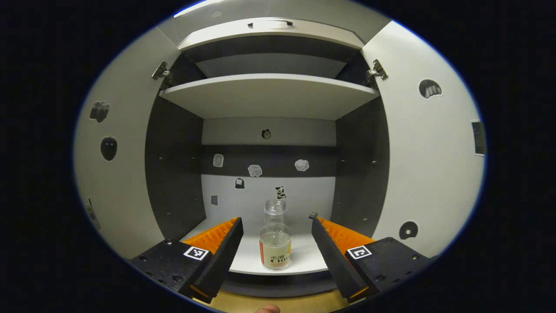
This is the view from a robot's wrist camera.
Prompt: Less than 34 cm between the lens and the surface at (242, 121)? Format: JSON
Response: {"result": false}

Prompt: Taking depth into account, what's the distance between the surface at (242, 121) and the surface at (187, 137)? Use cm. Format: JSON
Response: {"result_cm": 19.5}

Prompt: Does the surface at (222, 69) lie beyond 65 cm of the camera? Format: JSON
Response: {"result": false}

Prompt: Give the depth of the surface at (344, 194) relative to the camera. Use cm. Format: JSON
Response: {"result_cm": 38.4}

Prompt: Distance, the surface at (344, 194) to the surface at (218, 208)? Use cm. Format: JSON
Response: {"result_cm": 44.1}

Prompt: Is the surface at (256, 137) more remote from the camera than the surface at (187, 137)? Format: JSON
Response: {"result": true}

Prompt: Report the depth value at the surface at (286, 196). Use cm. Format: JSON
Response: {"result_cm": 45.7}

